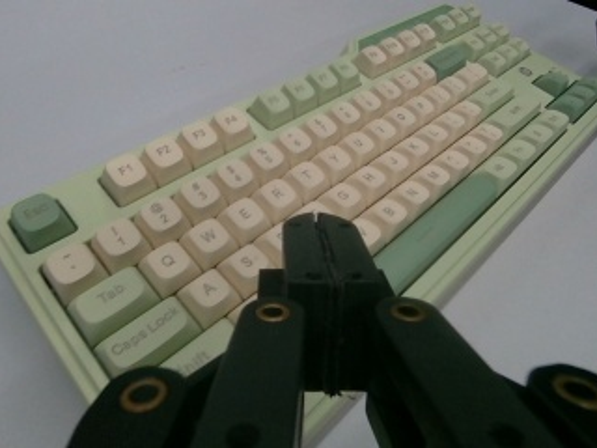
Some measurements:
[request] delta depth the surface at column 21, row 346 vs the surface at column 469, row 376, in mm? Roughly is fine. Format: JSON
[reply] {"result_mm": 97}
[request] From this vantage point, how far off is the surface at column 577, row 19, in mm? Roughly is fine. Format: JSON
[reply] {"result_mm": 433}
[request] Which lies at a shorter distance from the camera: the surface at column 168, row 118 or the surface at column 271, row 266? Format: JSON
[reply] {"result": "surface at column 271, row 266"}
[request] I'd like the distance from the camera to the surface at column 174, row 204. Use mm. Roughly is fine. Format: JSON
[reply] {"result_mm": 164}
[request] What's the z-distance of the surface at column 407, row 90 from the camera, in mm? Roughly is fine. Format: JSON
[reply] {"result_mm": 246}
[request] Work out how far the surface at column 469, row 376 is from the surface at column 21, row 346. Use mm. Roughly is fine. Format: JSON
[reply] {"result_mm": 167}
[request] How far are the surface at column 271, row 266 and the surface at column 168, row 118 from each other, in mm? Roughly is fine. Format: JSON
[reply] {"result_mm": 143}
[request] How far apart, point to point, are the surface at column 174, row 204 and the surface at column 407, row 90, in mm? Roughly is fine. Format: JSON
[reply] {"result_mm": 159}
